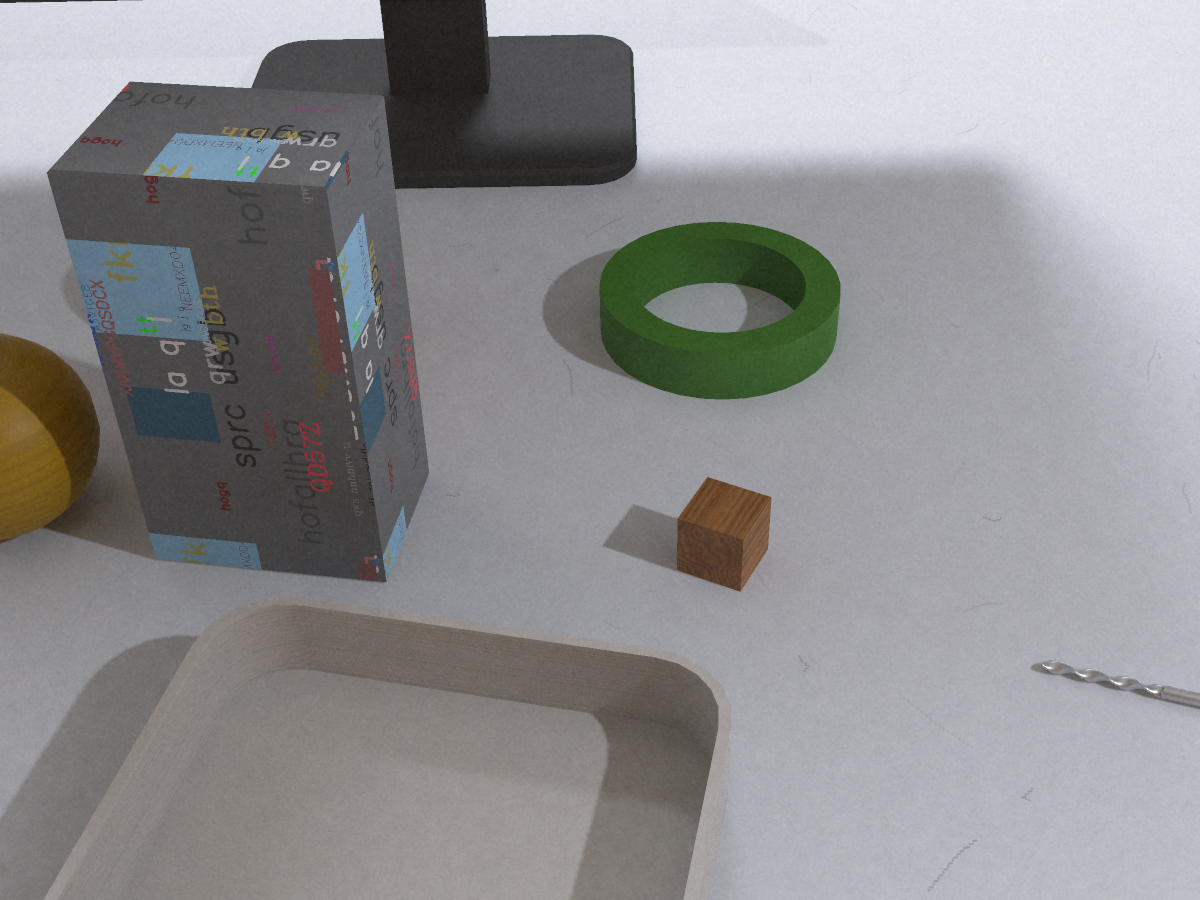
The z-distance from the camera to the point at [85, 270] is 0.486 meters.
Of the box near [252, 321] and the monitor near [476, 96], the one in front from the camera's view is the box.
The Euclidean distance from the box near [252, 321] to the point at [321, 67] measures 0.433 meters.
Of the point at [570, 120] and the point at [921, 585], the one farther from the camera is the point at [570, 120].
